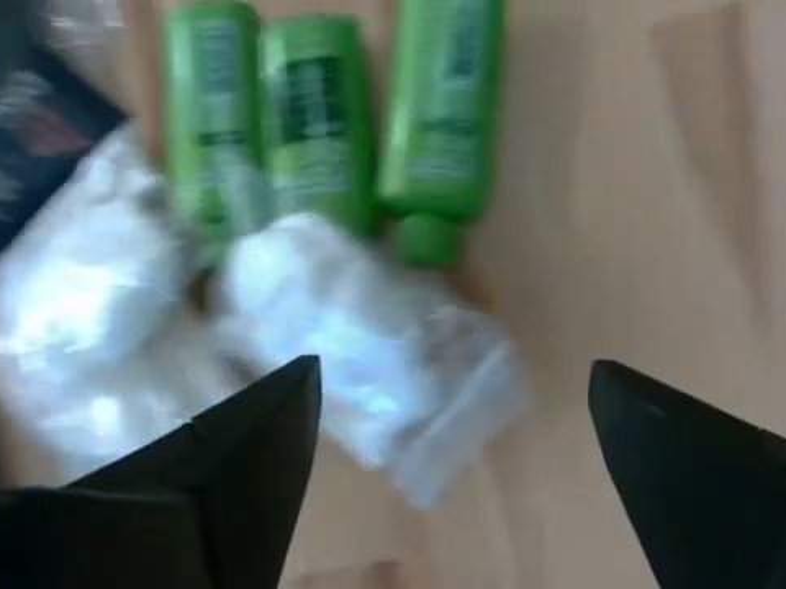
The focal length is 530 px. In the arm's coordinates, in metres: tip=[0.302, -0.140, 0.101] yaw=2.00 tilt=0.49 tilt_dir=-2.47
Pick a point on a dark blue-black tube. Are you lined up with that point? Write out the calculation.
Dark blue-black tube: at (4, 164)
Going straight down, the gripper lands at: (464, 385)
Gap right in the picture: about -0.179 m
Gap up in the picture: about 0.085 m
Picture right, in the arm's axes = (cos(yaw), sin(yaw)) = (cos(2.00), sin(2.00)) = (-0.416, 0.909)
Picture up, in the arm's axes = (-sin(yaw), cos(yaw)) = (-0.909, -0.416)
Move = gap right * picture right + gap up * picture up = -0.179 * (-0.416, 0.909) + 0.085 * (-0.909, -0.416) = (-0.003, -0.198) m
Target = tip + move = (0.302, -0.140) + (-0.003, -0.198) = (0.299, -0.338) m
Distance to move = sqrt((-0.003)^2 + (-0.198)^2) = 0.198 m
Lined up (within 0.02 m)? 0.198 >= 0.02, so no
